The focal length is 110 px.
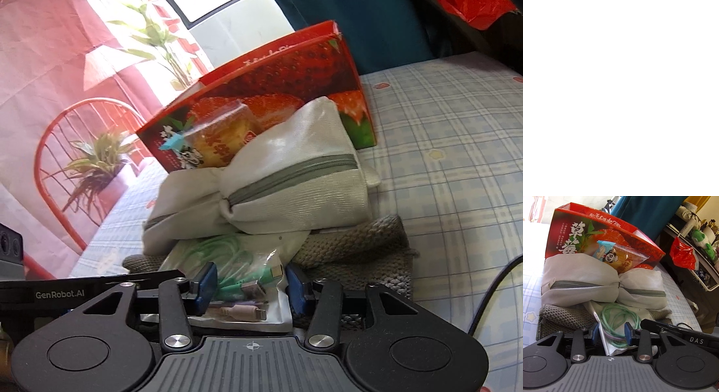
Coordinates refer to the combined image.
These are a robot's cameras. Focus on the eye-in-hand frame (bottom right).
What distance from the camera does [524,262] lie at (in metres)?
0.182

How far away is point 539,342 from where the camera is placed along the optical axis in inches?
2.52

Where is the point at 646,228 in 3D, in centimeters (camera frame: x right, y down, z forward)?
(14.6, -35.3, 52.8)

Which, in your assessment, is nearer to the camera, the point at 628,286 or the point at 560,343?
the point at 560,343

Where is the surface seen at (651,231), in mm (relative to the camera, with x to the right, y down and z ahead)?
(174, -344, 538)

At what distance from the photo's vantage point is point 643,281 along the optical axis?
231mm

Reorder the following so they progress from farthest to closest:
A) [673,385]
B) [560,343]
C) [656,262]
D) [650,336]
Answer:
[656,262], [650,336], [560,343], [673,385]

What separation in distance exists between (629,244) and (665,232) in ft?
1.883

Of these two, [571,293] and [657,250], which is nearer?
[571,293]

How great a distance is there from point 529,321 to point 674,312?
1.372ft

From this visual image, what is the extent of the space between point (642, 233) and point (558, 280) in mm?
382

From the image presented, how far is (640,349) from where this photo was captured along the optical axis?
6.9 cm

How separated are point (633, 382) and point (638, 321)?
0.503 ft

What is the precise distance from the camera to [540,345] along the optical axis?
0.206ft

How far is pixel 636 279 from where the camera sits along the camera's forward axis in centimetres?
22.6

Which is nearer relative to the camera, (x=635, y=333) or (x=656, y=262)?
(x=635, y=333)

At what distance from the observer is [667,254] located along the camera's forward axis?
806mm

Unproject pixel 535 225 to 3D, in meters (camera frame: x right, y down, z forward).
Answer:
(-0.354, -0.300, 0.312)

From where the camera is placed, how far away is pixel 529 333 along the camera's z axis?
0.116m

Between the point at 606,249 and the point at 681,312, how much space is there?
15.17 inches

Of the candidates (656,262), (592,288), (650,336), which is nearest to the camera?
(650,336)

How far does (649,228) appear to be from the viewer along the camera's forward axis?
20.80 inches

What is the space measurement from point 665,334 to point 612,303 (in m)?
0.128
